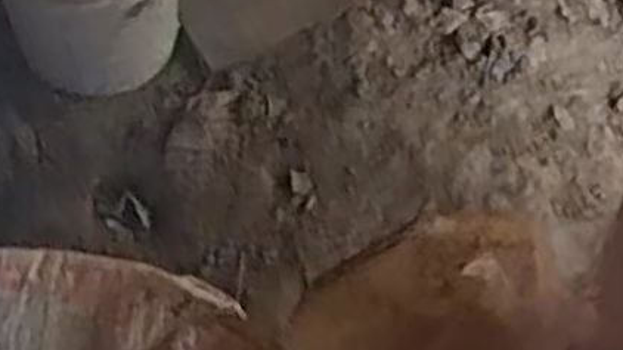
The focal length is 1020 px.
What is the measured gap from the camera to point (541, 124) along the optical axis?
3.495ft

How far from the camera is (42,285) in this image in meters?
0.942

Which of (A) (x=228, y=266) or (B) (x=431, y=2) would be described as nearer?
(A) (x=228, y=266)

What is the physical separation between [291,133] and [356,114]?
72 millimetres

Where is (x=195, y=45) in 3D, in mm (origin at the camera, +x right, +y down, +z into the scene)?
(-126, -141, 1105)

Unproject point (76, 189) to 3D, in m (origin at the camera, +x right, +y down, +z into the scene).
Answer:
(-0.248, 0.016, 1.069)

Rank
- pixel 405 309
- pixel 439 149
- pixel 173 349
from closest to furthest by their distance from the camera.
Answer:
pixel 405 309 < pixel 173 349 < pixel 439 149

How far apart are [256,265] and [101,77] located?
258mm

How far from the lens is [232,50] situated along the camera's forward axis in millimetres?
1111

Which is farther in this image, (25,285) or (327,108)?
(327,108)

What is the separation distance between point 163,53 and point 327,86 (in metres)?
0.178

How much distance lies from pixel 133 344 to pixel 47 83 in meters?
0.300

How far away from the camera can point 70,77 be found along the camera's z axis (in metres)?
1.049

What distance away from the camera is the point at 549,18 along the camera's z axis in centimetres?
112.6

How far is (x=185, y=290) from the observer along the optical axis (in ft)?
3.061

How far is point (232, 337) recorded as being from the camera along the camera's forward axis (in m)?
0.660

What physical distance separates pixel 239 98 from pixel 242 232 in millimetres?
158

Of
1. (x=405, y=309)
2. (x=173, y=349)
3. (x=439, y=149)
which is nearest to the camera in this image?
(x=405, y=309)

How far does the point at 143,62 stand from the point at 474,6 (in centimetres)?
36.8

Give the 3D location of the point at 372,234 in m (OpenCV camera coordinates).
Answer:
(0.060, 0.058, 1.000)

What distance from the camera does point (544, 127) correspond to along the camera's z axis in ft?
3.489

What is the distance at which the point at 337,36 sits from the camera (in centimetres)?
112.1
